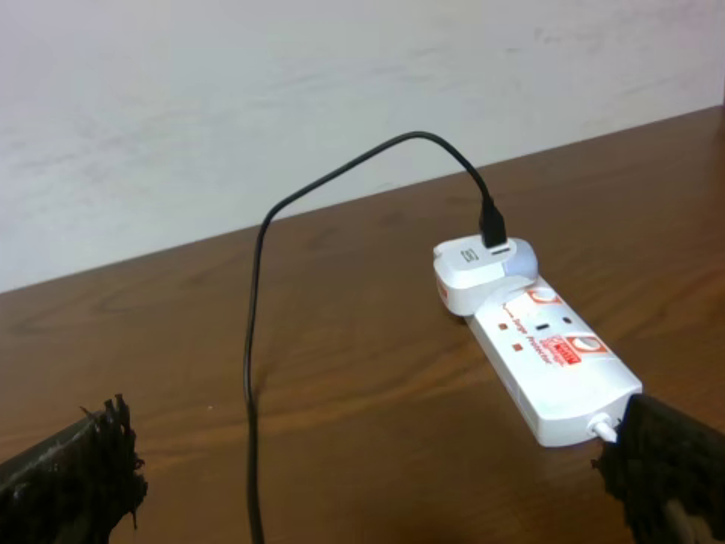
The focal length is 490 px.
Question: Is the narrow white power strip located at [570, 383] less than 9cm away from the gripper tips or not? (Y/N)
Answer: N

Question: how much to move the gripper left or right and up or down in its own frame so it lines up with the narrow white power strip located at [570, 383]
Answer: right by 11.8cm, down by 10.1cm

